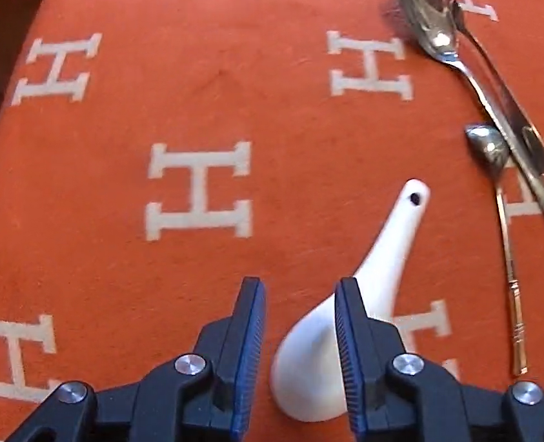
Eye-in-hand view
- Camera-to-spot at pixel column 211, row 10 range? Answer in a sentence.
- From the lens, the spot at pixel column 211, row 10 is about 220 millimeters away.
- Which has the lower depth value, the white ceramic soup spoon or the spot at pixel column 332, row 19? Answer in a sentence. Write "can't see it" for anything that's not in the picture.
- In this photo, of the white ceramic soup spoon and the spot at pixel column 332, row 19, the one closer to the camera is the white ceramic soup spoon.
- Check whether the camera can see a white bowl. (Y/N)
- N.
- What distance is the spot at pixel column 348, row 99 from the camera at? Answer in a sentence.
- From where the picture was taken, the spot at pixel column 348, row 99 is about 210 millimeters away.
